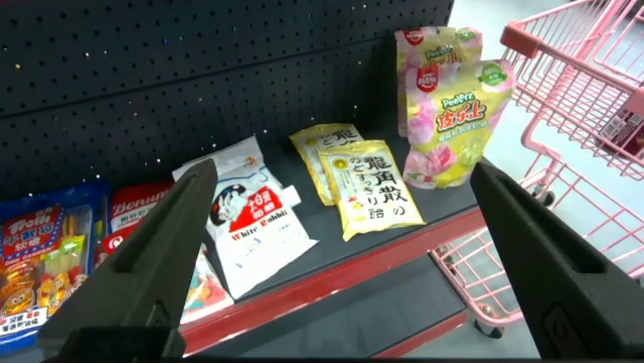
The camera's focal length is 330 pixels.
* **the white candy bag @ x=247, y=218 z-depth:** 47.0 cm
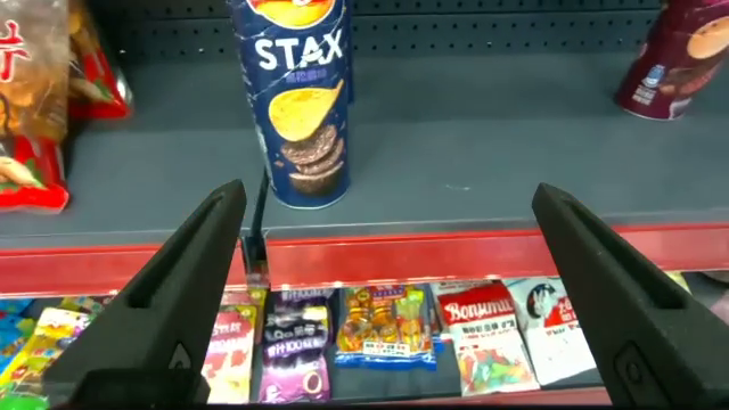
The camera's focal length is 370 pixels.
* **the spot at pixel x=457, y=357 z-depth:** 59.4 cm
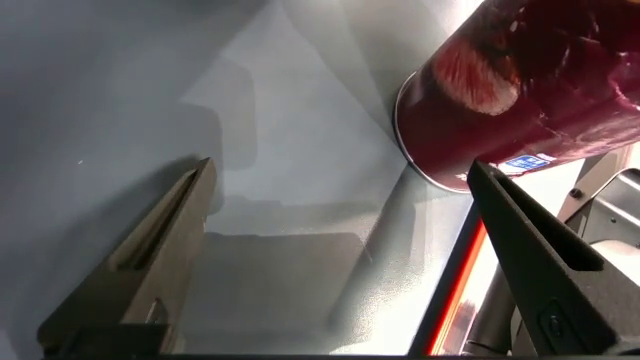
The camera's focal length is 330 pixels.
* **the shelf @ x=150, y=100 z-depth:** 12.7 cm
